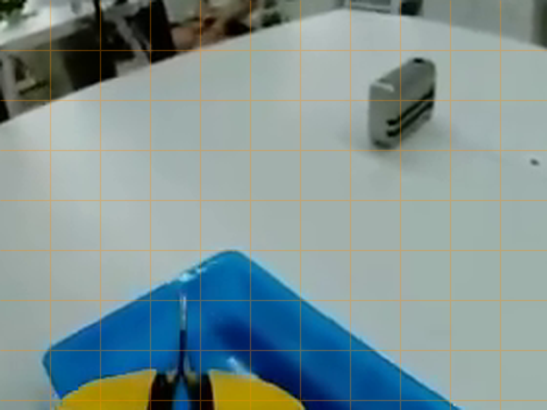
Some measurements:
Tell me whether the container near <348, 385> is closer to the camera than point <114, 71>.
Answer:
Yep
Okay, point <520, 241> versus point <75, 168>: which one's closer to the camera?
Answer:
Of the two, point <520, 241> and point <75, 168>, the one nearest the camera is point <520, 241>.
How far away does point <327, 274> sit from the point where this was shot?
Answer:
The camera sees point <327, 274> at a depth of 284 millimetres.
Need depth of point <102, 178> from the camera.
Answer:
From the viewpoint of this photo, point <102, 178> is 406 millimetres away.
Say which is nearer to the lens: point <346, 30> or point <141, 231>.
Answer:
Of the two, point <346, 30> and point <141, 231>, the one nearest the camera is point <141, 231>.
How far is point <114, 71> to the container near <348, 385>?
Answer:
The actual distance between point <114, 71> and the container near <348, 385> is close to 2083 millimetres.
